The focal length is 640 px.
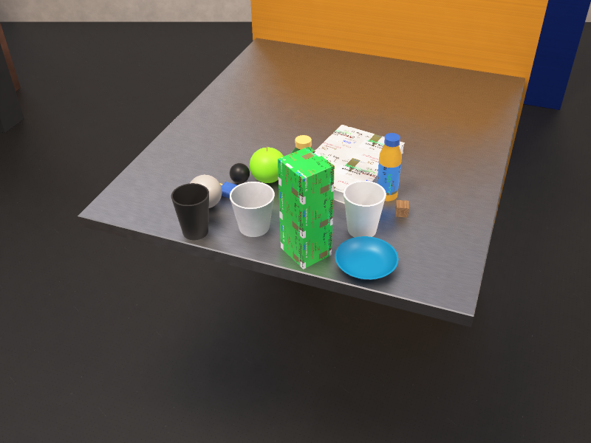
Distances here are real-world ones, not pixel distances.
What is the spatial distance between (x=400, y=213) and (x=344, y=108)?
17.27 inches

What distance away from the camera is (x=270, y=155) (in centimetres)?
131.8

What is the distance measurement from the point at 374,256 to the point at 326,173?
0.677 feet

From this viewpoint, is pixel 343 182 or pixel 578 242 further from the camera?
pixel 578 242

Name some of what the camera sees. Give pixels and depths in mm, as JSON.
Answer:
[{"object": "bowl", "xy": [366, 258], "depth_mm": 1171}, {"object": "bottle", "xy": [390, 166], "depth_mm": 1253}, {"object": "cup", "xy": [253, 217], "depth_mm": 1183}, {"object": "box", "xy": [306, 206], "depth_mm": 1068}]

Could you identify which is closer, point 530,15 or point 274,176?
point 274,176

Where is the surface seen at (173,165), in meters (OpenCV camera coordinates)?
(-0.267, -0.124, 1.415)

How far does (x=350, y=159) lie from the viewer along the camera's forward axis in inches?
54.17

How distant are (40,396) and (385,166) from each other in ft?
4.23

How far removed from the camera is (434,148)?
1.45 meters

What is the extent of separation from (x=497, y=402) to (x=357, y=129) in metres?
0.94

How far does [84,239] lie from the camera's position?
2.44 meters

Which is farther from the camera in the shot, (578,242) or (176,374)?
(578,242)

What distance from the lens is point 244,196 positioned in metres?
1.24

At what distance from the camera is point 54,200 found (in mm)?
2631

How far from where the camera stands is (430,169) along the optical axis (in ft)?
4.56

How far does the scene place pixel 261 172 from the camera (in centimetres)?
131.7

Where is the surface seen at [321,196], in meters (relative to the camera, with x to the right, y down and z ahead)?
(0.044, -0.041, 1.079)
